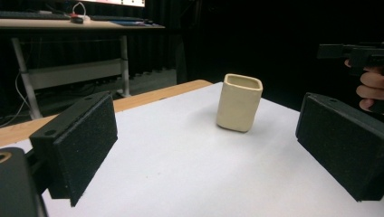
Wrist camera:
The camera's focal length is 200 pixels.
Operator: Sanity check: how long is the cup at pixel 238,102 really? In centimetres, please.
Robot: Around 13.0 cm, longest side.
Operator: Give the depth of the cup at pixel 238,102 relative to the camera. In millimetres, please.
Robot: Somewhere near 408 mm.
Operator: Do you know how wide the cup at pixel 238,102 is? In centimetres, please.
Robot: Maybe 7.8 cm.
